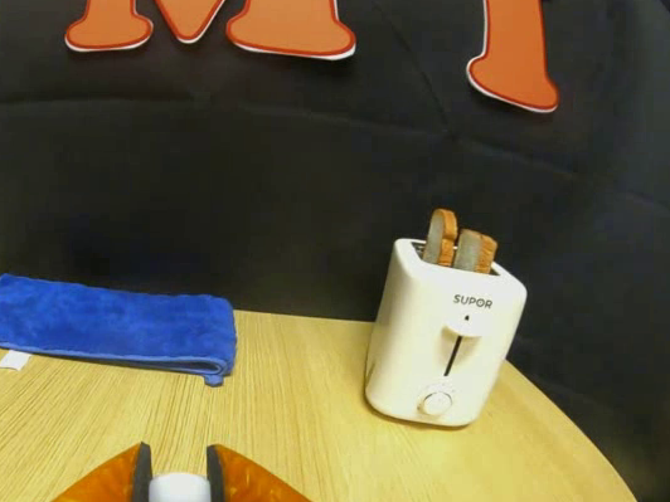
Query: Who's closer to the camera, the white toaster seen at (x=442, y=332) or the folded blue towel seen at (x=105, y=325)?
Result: white toaster
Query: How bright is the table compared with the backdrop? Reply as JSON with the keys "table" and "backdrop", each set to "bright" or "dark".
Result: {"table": "bright", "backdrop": "dark"}
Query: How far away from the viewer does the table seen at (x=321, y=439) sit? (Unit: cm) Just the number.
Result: 30.9
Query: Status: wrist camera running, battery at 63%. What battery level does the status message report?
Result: The battery is at 63%.
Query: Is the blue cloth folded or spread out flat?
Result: Folded
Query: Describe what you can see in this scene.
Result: A white toaster with slices of bread sticking out of the top stands on a pale wooden table, with a blue cloth lying to its left. Behind the table is a dark fabric backdrop with large orange letter shapes, cut off by the top of the photo. Orange gripper parts show at the bottom edge.
